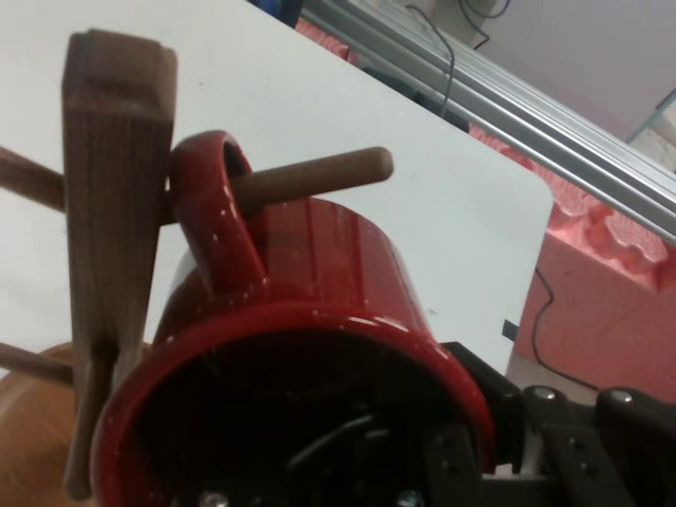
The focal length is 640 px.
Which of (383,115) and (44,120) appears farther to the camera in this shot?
(383,115)

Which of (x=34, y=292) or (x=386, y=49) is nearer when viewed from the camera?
(x=34, y=292)

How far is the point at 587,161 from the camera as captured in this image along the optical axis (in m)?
0.865

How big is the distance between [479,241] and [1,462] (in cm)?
42.5

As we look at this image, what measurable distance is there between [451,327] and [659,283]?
651 mm

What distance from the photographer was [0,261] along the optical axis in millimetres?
443

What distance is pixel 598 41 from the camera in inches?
36.91

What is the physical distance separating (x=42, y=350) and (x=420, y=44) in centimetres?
62.4

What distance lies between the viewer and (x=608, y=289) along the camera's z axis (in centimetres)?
106.7

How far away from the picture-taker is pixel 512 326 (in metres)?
0.564

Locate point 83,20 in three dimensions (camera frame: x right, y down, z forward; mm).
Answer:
(-233, -213, 591)

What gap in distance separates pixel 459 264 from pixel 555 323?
0.669m

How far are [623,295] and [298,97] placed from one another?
707mm

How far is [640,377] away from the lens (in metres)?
1.205

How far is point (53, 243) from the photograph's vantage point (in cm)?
46.3

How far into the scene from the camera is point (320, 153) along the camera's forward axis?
0.600m

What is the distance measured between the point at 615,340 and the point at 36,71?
1.015 meters

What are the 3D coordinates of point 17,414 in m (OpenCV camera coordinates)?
(-0.182, 0.092, 0.367)

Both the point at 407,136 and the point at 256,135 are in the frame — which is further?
the point at 407,136

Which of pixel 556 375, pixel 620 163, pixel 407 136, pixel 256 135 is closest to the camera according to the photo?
pixel 256 135

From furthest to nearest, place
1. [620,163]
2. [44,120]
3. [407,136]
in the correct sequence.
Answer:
[620,163], [407,136], [44,120]

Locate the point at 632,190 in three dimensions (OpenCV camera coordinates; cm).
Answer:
(39.4, -8.3, 86.5)

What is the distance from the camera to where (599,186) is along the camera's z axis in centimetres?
87.8
